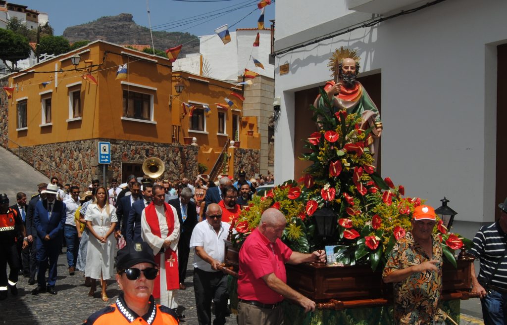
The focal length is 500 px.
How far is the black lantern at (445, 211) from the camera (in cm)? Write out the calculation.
Opposite edges: (444, 196), (448, 230)
True size ≈ 39.5 cm
Apparent size = √((448 - 444)² + (230 - 196)²) = 34 px
Depth = focal length × true size / apparent size = 500 × 39.5 / 34 = 580.9 cm
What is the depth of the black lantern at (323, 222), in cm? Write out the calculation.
Opposite edges: (325, 207), (325, 238)
True size ≈ 29.5 cm
Apparent size = 238 - 207 = 31 px
Depth = focal length × true size / apparent size = 500 × 29.5 / 31 = 475.8 cm
